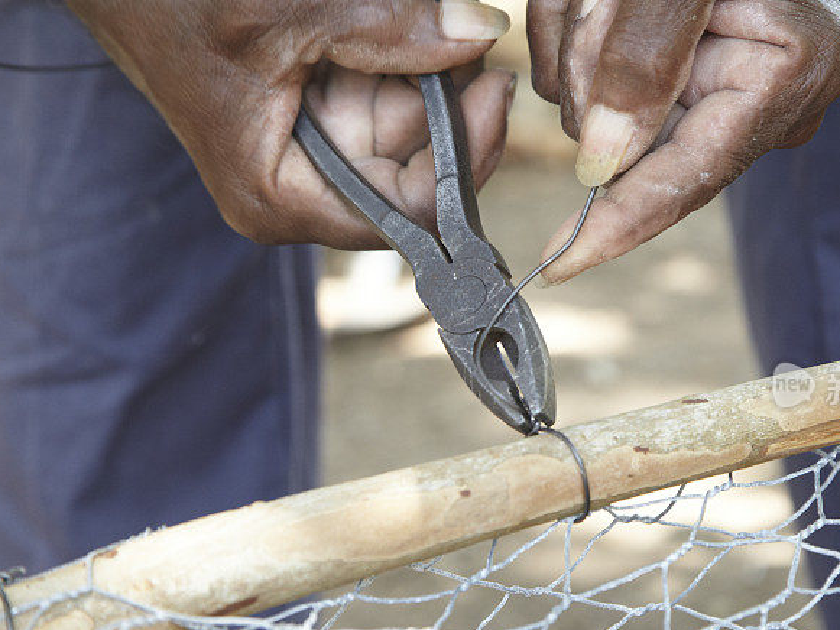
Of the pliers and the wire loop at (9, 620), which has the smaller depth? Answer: Between the pliers and the wire loop at (9, 620), the one closer to the camera is the wire loop.
